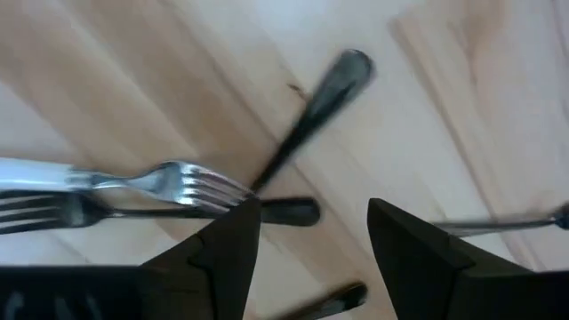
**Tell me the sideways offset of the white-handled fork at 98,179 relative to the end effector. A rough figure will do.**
10cm left

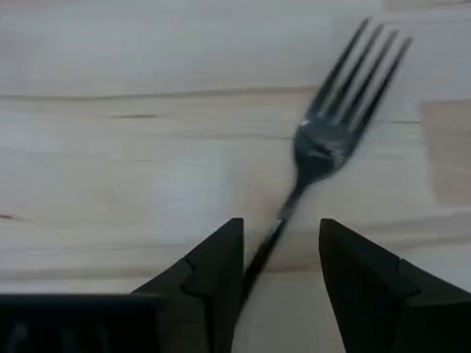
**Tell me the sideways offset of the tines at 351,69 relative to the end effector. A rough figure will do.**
3cm right

